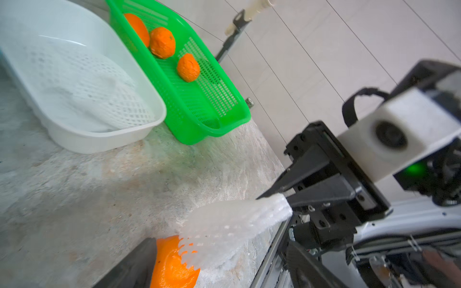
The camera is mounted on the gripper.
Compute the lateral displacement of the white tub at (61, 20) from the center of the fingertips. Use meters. Left: 0.277m.
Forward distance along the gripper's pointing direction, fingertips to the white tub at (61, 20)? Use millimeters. Roughly 278mm.
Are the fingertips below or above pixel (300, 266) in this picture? Above.
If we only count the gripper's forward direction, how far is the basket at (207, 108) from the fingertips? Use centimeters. Roughly 43.5cm.
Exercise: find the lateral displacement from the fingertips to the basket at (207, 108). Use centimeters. Left: 5.1cm.
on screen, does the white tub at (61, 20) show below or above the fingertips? Above.
